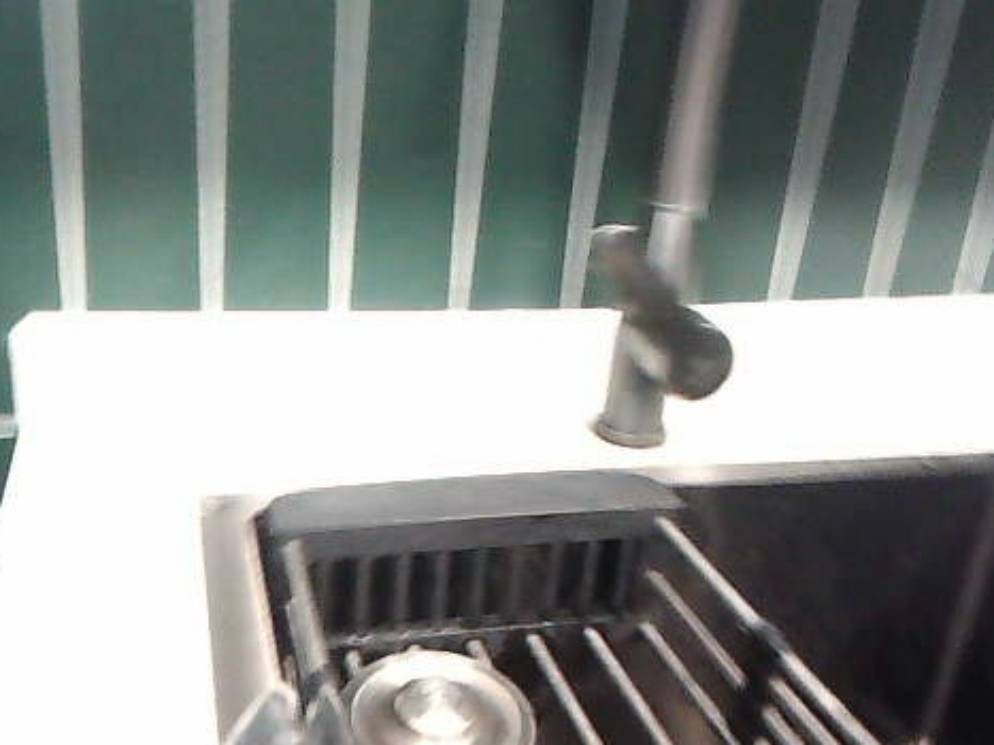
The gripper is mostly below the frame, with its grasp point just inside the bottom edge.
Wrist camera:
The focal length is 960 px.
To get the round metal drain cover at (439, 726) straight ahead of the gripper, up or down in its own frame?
It's down.

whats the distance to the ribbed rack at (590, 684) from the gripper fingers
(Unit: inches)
The ribbed rack at (590, 684) is 16.6 in away.

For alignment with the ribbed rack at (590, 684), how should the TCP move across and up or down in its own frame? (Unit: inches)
Go 4.1 in right and 11.9 in down.

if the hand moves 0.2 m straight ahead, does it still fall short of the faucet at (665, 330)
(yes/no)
yes

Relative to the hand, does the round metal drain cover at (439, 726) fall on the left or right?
From what I can see, right.

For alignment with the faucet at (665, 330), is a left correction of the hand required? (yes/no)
no

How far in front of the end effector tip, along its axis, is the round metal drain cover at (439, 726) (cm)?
Still 21.6 cm.

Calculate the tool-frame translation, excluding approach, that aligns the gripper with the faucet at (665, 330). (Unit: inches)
Shift 5.6 in right and 6.0 in down.

